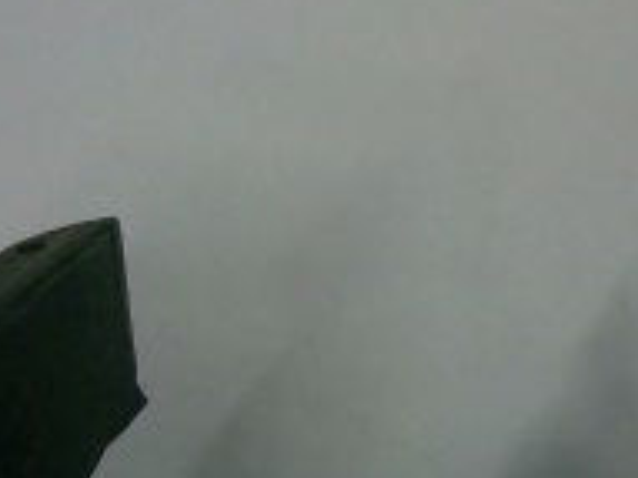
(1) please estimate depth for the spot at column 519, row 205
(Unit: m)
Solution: Its depth is about 0.149 m.
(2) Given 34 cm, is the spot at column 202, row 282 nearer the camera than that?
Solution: Yes.
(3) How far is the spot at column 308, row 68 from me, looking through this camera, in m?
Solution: About 0.165 m.
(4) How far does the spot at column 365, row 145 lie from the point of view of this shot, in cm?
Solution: 15.5 cm.
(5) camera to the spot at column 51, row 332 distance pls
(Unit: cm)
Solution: Roughly 7.9 cm.
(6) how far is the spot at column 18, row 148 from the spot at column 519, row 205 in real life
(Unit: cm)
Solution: About 10.1 cm apart.
